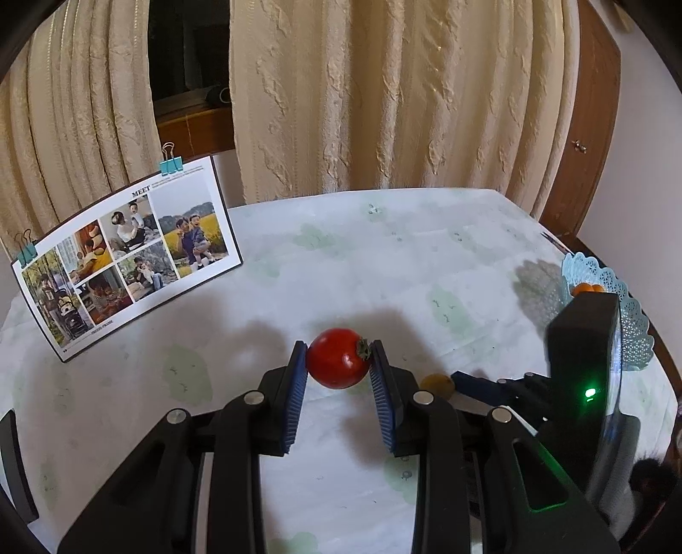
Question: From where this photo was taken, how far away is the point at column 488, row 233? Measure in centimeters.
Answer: Estimated at 39.7 cm.

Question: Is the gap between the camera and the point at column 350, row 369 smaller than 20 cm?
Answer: Yes.

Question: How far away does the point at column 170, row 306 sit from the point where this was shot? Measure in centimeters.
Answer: Estimated at 26.2 cm.

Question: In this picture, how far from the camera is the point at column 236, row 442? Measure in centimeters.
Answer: It's 5.5 cm away.

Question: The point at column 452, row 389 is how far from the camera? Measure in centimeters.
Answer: The point at column 452, row 389 sits about 19.0 cm away.

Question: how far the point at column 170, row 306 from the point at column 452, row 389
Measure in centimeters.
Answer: Looks like 30.6 cm.

